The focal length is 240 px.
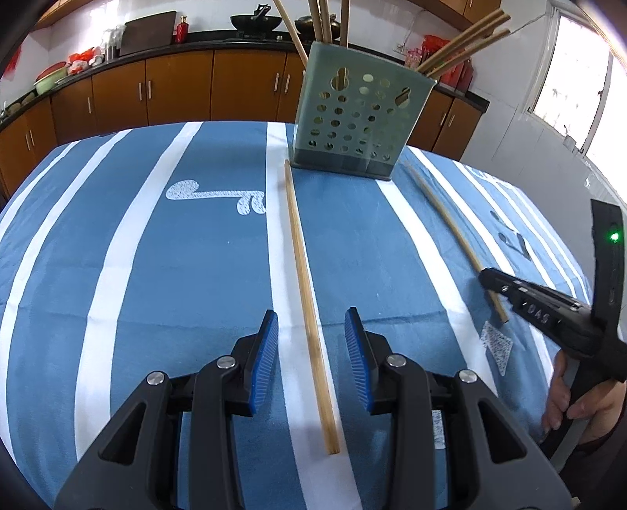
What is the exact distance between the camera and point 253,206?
0.660 feet

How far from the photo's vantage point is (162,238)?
0.160 m

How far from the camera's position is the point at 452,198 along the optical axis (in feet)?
1.004

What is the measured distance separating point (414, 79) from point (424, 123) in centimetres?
156.2

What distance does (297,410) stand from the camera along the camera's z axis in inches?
4.21

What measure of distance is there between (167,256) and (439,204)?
0.994 feet

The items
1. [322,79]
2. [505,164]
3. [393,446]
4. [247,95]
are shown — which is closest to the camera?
[393,446]

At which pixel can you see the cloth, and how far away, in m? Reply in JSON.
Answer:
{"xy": [156, 275], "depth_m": 0.139}

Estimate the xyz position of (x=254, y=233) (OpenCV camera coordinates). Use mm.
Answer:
(-45, -16, 182)

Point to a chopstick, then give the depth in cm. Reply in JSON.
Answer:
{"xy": [307, 306], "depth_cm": 14.7}

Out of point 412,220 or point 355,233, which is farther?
point 412,220

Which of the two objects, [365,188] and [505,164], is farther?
[505,164]

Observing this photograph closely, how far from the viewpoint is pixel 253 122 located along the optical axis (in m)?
0.330

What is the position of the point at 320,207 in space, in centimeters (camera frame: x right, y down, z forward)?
(0.7, -4.3, 21.9)

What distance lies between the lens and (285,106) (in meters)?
1.161

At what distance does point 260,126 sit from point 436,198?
0.897 ft

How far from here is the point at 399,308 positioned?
0.163 metres

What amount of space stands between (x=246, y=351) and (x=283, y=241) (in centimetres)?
10.7

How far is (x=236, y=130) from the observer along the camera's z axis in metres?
0.302
